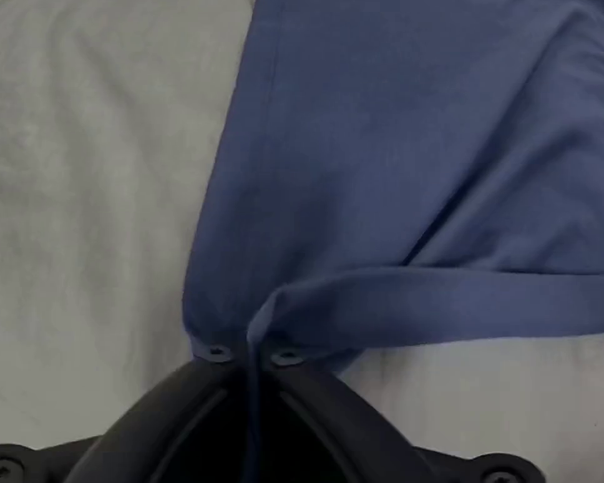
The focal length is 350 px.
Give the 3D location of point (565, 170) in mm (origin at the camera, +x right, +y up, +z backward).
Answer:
(157, 33, -173)

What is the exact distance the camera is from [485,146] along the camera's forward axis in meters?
0.169

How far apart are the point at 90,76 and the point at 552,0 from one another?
0.460 meters

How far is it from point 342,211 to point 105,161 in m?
0.110

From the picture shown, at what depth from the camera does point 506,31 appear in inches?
8.88

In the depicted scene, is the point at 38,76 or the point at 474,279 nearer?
the point at 474,279

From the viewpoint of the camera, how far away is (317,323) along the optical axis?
128mm

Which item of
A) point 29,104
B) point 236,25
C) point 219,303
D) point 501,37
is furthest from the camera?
point 501,37

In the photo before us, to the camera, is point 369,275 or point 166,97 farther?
point 166,97

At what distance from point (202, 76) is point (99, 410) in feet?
0.546

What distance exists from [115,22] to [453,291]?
9.98 inches

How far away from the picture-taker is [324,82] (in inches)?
6.87

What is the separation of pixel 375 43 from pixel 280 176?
116 millimetres

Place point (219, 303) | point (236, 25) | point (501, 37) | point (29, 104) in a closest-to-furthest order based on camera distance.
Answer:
point (219, 303) < point (29, 104) < point (236, 25) < point (501, 37)

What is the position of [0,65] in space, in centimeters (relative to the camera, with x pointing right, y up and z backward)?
(-20.4, 11.1, -15.9)

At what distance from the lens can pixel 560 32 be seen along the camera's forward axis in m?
0.243

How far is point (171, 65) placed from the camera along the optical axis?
172mm

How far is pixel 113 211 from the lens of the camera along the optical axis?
0.136m

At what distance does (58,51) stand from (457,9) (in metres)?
0.300

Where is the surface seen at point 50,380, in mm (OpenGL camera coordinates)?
(-92, -58, -108)

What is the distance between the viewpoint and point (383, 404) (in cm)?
13.1

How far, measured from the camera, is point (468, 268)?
0.144m
